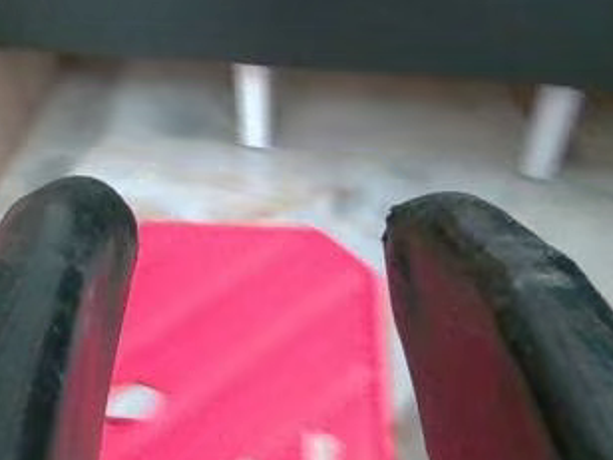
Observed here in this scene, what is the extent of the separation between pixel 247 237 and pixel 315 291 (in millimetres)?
56

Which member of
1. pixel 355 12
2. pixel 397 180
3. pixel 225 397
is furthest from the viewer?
pixel 397 180

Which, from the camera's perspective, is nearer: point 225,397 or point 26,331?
point 26,331

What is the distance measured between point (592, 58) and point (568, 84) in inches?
1.48

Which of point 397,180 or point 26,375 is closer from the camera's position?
point 26,375

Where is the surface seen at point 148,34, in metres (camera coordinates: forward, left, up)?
(0.952, 0.191, 0.234)

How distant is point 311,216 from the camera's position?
1085 mm

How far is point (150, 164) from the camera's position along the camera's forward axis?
1159 millimetres

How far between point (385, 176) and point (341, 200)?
7.8cm

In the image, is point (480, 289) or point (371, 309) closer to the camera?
point (480, 289)

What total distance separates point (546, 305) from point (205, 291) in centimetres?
38.4

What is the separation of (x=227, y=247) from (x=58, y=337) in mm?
405

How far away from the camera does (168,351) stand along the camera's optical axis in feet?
1.367

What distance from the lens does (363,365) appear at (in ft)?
1.364

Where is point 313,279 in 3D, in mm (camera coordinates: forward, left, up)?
(454, -3, -28)

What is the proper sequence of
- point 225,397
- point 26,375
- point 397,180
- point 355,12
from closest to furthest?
point 26,375
point 225,397
point 355,12
point 397,180

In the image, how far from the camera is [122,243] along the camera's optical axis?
89mm

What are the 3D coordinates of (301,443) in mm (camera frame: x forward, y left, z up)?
(382, 3, -101)

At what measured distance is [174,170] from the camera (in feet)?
3.769

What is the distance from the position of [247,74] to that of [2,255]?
1.027 meters

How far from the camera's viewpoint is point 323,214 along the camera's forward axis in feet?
3.569

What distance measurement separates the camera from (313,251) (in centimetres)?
46.9

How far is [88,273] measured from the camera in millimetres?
73
